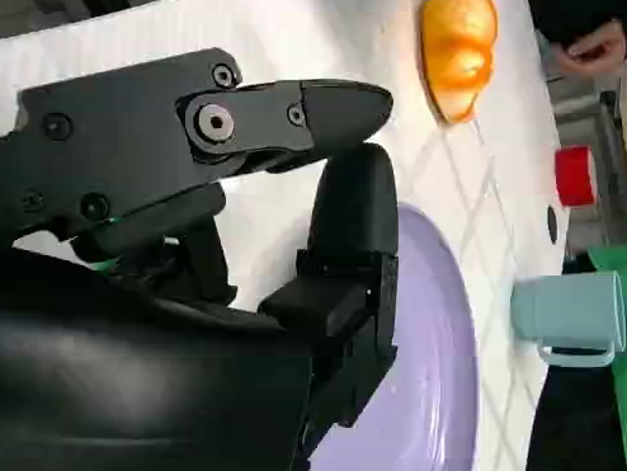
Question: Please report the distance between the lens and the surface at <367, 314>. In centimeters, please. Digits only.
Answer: 10.3

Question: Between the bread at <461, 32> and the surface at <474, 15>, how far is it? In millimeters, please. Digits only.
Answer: 16

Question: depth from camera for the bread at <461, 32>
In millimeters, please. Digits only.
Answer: 386

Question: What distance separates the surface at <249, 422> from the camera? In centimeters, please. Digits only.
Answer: 6.9

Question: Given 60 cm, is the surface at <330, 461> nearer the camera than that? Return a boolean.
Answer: True

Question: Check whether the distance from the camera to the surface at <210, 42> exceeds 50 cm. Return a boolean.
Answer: False

